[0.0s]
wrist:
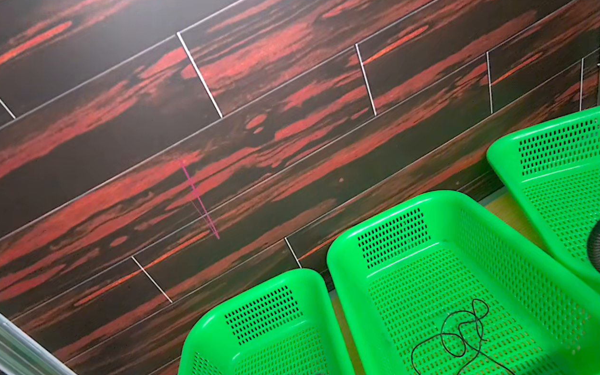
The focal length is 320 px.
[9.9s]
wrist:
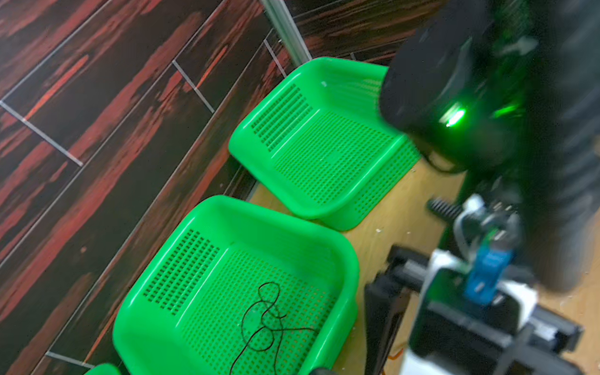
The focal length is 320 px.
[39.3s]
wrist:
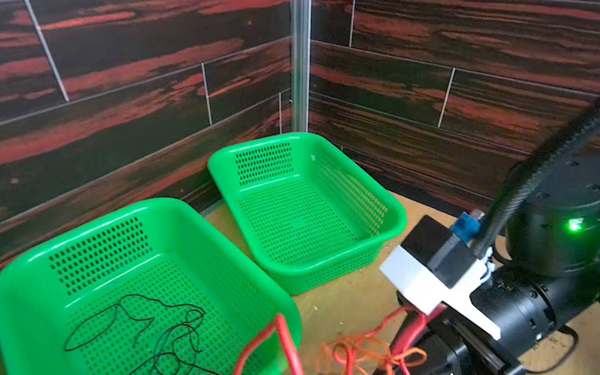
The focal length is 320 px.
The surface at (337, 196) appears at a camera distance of 69.1 cm.
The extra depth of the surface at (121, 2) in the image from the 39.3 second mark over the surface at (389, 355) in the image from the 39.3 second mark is 22.5 cm.
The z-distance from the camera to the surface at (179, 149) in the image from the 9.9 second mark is 59.4 cm.
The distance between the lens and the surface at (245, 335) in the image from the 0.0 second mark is 59.5 cm.
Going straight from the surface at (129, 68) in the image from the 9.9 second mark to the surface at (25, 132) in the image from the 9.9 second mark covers 17.1 cm.
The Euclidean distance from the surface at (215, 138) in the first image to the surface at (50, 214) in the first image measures 25.6 cm.
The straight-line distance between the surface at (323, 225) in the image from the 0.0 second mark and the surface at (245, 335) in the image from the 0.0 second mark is 24.5 cm.
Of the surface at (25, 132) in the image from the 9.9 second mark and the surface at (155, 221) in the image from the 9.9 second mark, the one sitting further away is the surface at (155, 221) in the image from the 9.9 second mark.
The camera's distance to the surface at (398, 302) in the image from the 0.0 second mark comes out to 54.4 cm.
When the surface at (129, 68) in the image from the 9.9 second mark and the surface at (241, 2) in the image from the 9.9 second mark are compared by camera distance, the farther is the surface at (241, 2) in the image from the 9.9 second mark.
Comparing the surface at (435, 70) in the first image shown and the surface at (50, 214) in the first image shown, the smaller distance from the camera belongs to the surface at (50, 214) in the first image shown.
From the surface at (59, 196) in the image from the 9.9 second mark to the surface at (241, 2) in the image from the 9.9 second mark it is 49.5 cm.
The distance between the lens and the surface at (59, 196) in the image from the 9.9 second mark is 45.3 cm.
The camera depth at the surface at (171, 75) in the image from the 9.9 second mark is 57.9 cm.
